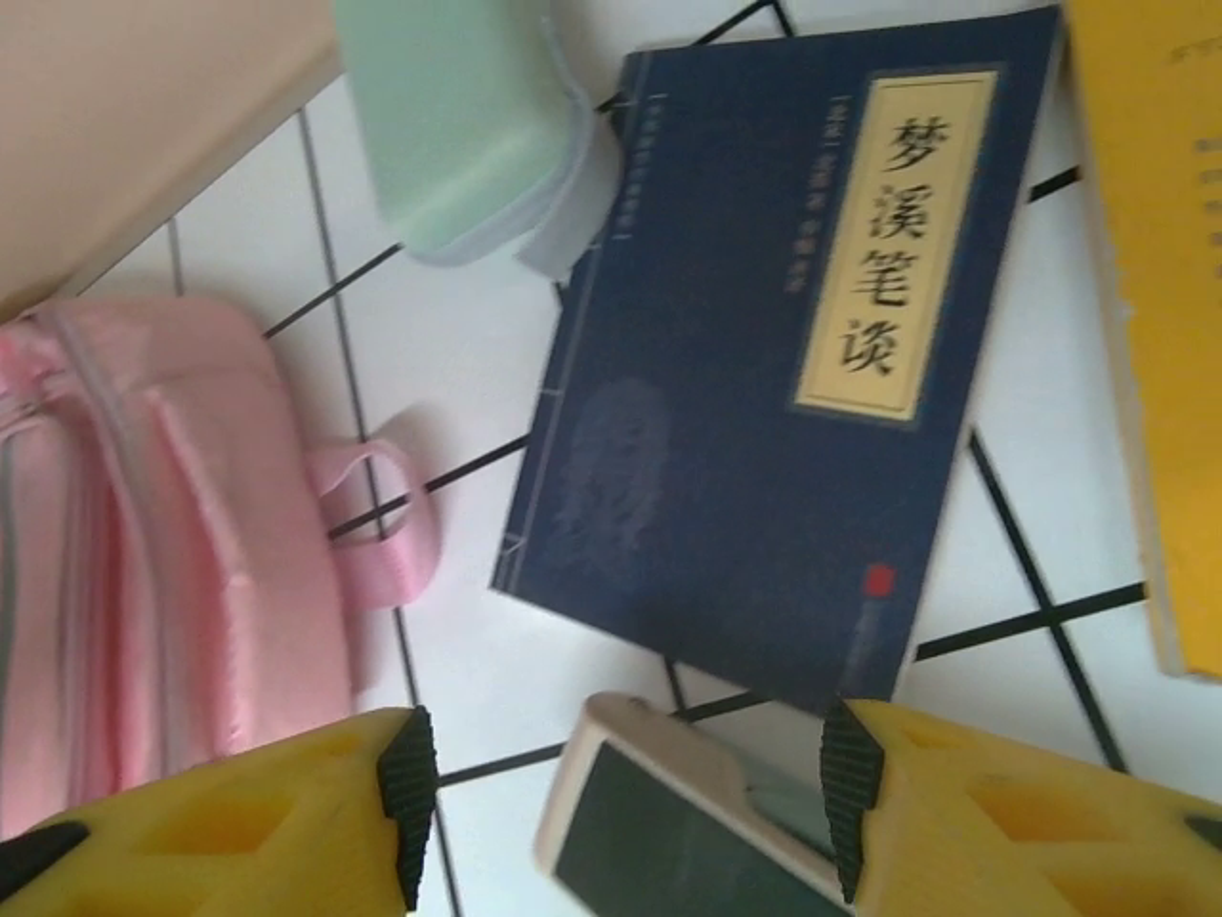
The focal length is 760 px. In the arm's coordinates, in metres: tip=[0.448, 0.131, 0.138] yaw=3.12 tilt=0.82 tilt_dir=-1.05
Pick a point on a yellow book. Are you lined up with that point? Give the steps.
Yellow book: at (1148, 56)
Spot straight below the gripper: (841, 683)
Offset right in the picture ≈ 0.082 m
Offset up in the picture ≈ 0.139 m
Picture right, in the arm's axes = (cos(yaw), sin(yaw)) = (cos(3.12), sin(3.12)) = (-1.000, 0.022)
Picture up, in the arm's axes = (-sin(yaw), cos(yaw)) = (-0.022, -1.000)
Move = offset right * picture right + offset up * picture up = 0.082 * (-1.000, 0.022) + 0.139 * (-0.022, -1.000) = (-0.085, -0.137) m
Target = tip + move = (0.448, 0.131) + (-0.085, -0.137) = (0.363, -0.006) m
Distance to move = sqrt((-0.085)^2 + (-0.137)^2) = 0.161 m
Lined up (within 0.02 m)? 0.161 >= 0.02, so no
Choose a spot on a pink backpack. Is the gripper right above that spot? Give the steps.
Pink backpack: at (180, 593)
Spot straight below the gripper: (841, 683)
Offset right in the picture ≈ -0.191 m
Offset up in the picture ≈ 0.027 m
Picture right, in the arm's axes = (cos(yaw), sin(yaw)) = (cos(3.12), sin(3.12)) = (-1.000, 0.022)
Picture up, in the arm's axes = (-sin(yaw), cos(yaw)) = (-0.022, -1.000)
Move = offset right * picture right + offset up * picture up = -0.191 * (-1.000, 0.022) + 0.027 * (-0.022, -1.000) = (0.190, -0.031) m
Target = tip + move = (0.448, 0.131) + (0.190, -0.031) = (0.638, 0.100) m
Distance to move = sqrt(0.190^2 + (-0.031)^2) = 0.193 m
Lined up (within 0.02 m)? 0.193 >= 0.02, so no
